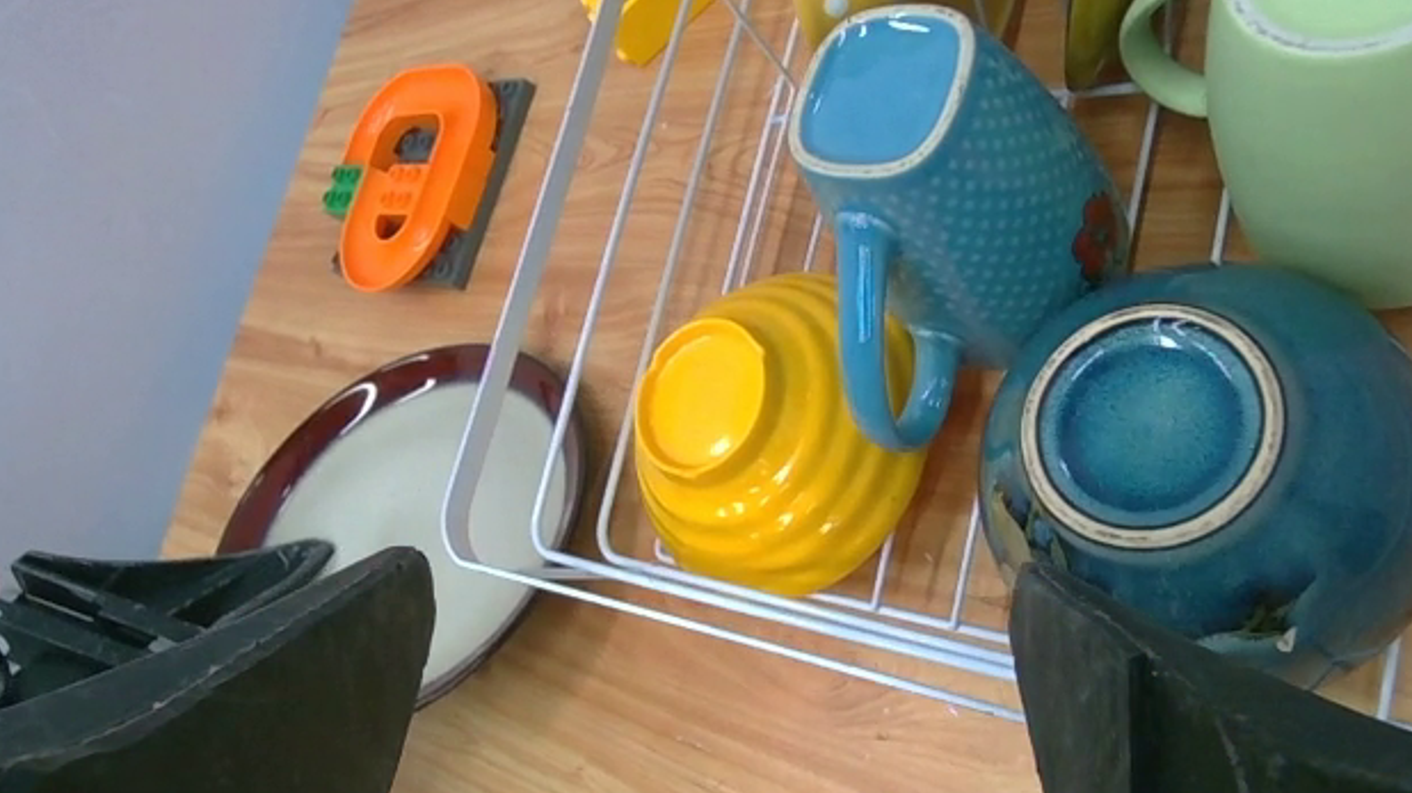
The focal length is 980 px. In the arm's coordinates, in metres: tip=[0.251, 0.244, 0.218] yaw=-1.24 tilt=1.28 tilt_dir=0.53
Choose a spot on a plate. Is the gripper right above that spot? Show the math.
Plate: pixel (350, 483)
Spot straight below the gripper: (1092, 695)
Error right in the picture ≈ -0.380 m
Error up in the picture ≈ 0.134 m
Picture right, in the arm's axes = (cos(yaw), sin(yaw)) = (cos(-1.24), sin(-1.24)) = (0.325, -0.946)
Picture up, in the arm's axes = (-sin(yaw), cos(yaw)) = (0.946, 0.325)
Move = error right × picture right + error up × picture up = -0.380 × (0.325, -0.946) + 0.134 × (0.946, 0.325) = (0.003, 0.403) m
Target = tip + move = (0.251, 0.244) + (0.003, 0.403) = (0.254, 0.647) m
Distance to move = √(0.003² + 0.403²) = 0.403 m
Lined up (within 0.02 m)? 0.403 ≥ 0.02, so no
